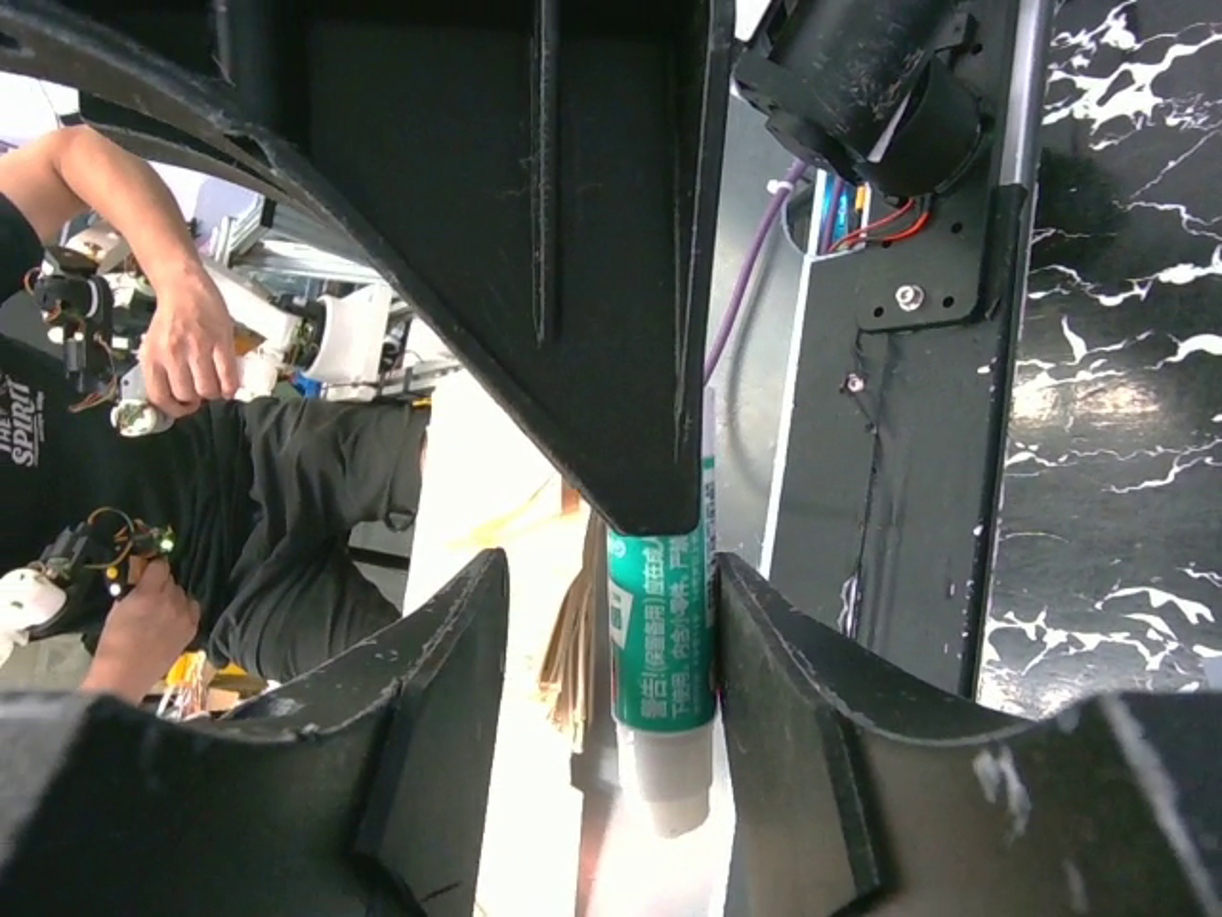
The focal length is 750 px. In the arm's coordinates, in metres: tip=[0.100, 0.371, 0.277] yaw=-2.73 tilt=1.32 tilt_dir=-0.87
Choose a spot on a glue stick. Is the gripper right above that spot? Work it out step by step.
Glue stick: at (659, 577)
Spot straight below the gripper: (1077, 640)
Error right in the picture ≈ 0.024 m, after correcting for the viewing angle (in raw pixels, the point is left of the landing spot)
Error up in the picture ≈ -0.007 m, after correcting for the viewing angle (in raw pixels, the point is above the landing spot)
Picture right, in the arm's axes = (cos(yaw), sin(yaw)) = (cos(-2.73), sin(-2.73)) = (-0.916, -0.400)
Picture up, in the arm's axes = (-sin(yaw), cos(yaw)) = (0.400, -0.916)
Move = error right · picture right + error up · picture up = 0.024 · (-0.916, -0.400) + (-0.007) · (0.400, -0.916) = (-0.025, -0.003) m
Goal = tip + move = (0.100, 0.371) + (-0.025, -0.003) = (0.075, 0.368) m
Distance to move = √((-0.025)² + (-0.003)²) = 0.025 m
Lined up (within 0.02 m)? 0.025 ≥ 0.02, so no
